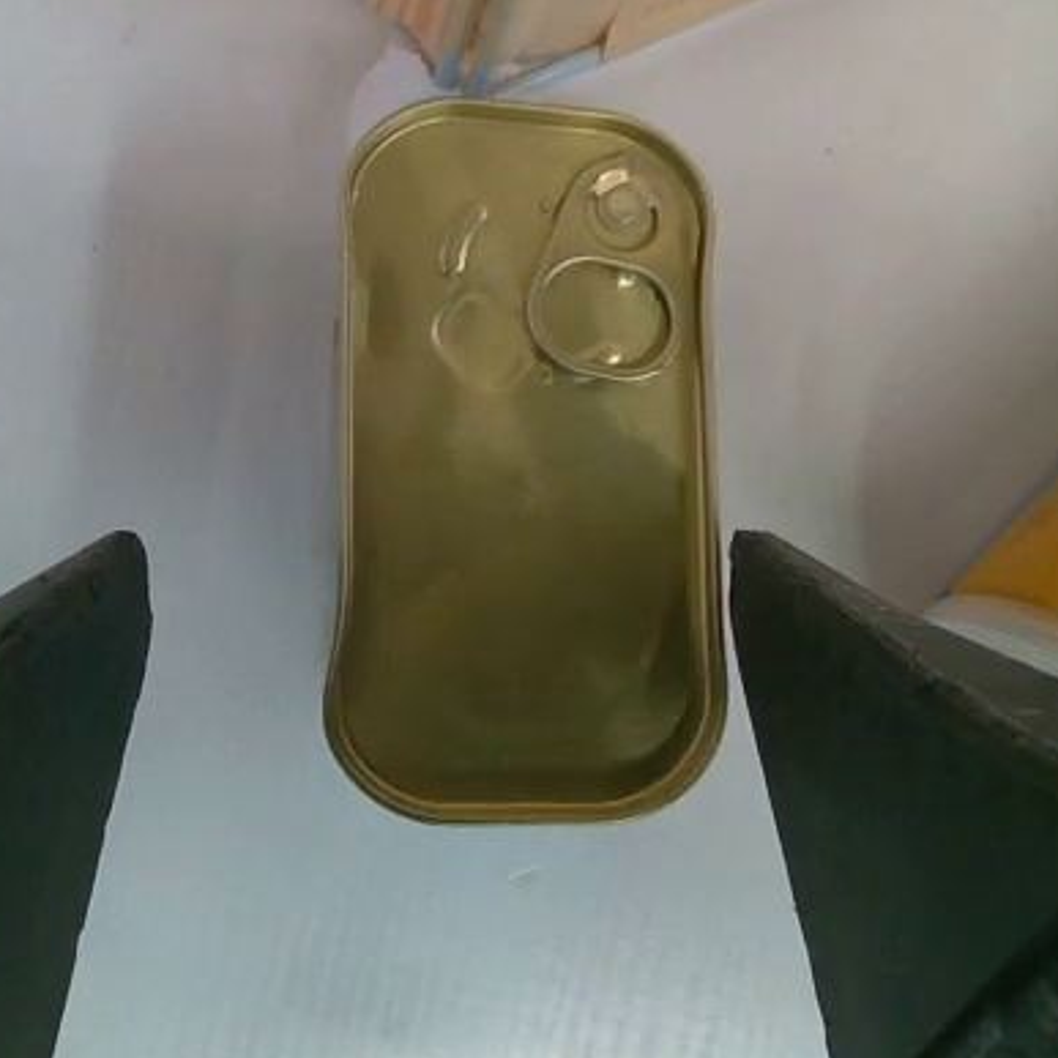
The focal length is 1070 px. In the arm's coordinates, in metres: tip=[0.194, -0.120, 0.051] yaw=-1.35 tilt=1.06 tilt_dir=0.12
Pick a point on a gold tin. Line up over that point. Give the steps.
Gold tin: pixel (526, 671)
Going straight down, the gripper lands at: (435, 566)
Error right in the picture: about 0.010 m
Error up in the picture: about -0.014 m
Picture right, in the arm's axes = (cos(yaw), sin(yaw)) = (cos(-1.35), sin(-1.35)) = (0.219, -0.976)
Picture up, in the arm's axes = (-sin(yaw), cos(yaw)) = (0.976, 0.219)
Move = error right * picture right + error up * picture up = 0.010 * (0.219, -0.976) + (-0.014) * (0.976, 0.219) = (-0.011, -0.013) m
Goal = tip + move = (0.194, -0.120) + (-0.011, -0.013) = (0.183, -0.133) m
Distance to move = sqrt((-0.011)^2 + (-0.013)^2) = 0.017 m
Lined up already (within 0.02 m)? 0.017 < 0.02, so yes
